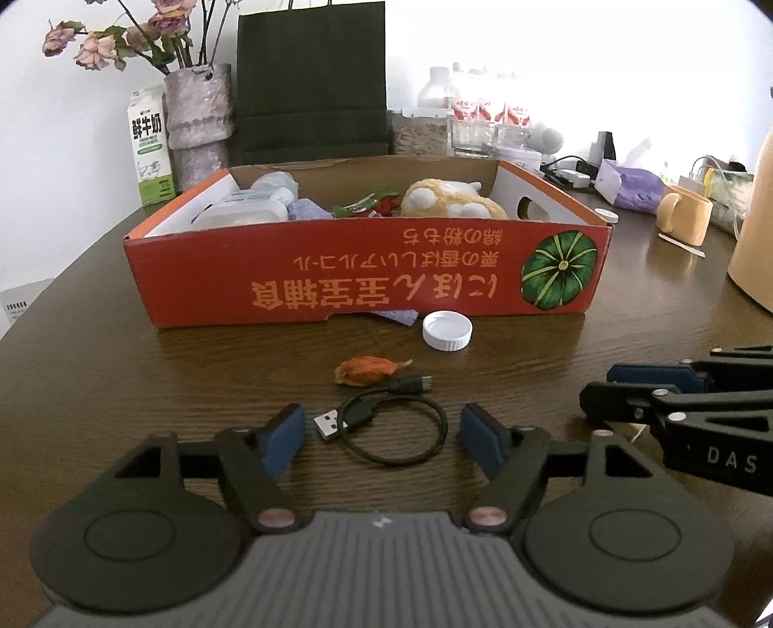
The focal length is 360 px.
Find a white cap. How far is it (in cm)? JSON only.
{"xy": [447, 329], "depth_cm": 21.7}
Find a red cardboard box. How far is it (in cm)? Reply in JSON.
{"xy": [366, 285], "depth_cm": 22.0}
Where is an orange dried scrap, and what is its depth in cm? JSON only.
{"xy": [366, 371], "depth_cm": 18.5}
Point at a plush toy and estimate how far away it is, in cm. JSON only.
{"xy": [452, 201], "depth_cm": 30.1}
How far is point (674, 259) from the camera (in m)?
0.36
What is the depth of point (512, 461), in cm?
8.0
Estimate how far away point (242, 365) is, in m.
0.20
